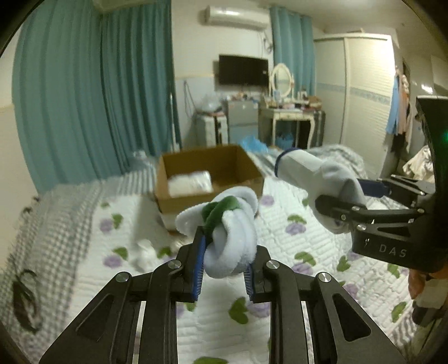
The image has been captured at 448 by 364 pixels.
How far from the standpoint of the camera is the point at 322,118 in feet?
7.083

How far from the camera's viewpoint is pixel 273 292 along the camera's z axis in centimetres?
6.3

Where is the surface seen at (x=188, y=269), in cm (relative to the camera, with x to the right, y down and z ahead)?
(-1.6, 3.9, 7.4)

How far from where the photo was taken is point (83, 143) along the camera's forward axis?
110.3 centimetres

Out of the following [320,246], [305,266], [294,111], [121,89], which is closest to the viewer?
[305,266]

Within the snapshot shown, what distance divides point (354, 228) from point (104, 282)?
39.2 centimetres

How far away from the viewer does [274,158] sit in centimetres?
64.6

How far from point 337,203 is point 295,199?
34.5 centimetres

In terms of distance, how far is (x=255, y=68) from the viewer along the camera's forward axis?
1.881 m

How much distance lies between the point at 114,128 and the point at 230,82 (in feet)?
5.208

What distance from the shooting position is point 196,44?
5.217 feet

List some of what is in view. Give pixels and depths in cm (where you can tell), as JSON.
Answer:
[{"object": "floral quilted bed", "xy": [322, 241], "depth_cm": 33.3}, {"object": "open cardboard box", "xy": [210, 173]}]

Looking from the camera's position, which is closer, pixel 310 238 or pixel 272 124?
pixel 310 238

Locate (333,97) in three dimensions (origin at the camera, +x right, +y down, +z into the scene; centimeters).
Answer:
(170.3, -139.8, 197.5)

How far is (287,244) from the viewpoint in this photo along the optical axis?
33.6 centimetres

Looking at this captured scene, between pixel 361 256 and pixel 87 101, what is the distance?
6.777ft

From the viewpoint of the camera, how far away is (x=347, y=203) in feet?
0.385

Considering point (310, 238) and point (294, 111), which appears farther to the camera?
point (294, 111)
